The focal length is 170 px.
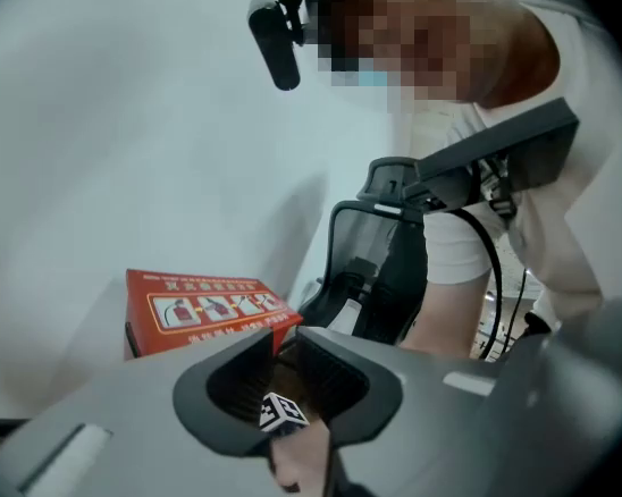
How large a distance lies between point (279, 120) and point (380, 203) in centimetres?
39.4

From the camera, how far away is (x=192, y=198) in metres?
0.274

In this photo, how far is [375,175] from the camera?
576mm

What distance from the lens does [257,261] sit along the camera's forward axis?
0.486 meters

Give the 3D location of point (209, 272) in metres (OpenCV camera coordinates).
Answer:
(-0.240, 0.059, 0.362)

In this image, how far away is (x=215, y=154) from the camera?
0.280 metres

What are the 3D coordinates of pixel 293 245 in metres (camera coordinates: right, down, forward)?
(-0.062, -0.010, 0.599)

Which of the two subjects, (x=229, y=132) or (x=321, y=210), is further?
(x=321, y=210)

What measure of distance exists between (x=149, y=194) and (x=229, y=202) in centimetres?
17.0

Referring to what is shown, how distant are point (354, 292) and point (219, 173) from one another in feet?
1.856

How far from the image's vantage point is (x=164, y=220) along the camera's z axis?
0.238 m

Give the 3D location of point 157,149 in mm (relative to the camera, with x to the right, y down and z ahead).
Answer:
(-240, -162, 187)

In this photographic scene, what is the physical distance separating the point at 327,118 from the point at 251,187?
0.387m

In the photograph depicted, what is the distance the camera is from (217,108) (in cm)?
24.1

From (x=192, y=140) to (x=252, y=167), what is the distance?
0.153m

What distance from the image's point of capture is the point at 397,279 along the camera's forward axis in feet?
1.783

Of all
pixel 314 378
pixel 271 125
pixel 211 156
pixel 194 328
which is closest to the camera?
pixel 314 378

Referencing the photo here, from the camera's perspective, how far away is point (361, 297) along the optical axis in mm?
597

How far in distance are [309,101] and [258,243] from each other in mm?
455

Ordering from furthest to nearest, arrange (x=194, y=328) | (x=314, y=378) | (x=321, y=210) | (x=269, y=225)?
(x=321, y=210) → (x=269, y=225) → (x=194, y=328) → (x=314, y=378)

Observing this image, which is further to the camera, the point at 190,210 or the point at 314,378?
the point at 190,210

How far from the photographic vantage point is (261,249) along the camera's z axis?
0.485 metres

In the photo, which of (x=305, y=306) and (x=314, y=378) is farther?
(x=305, y=306)
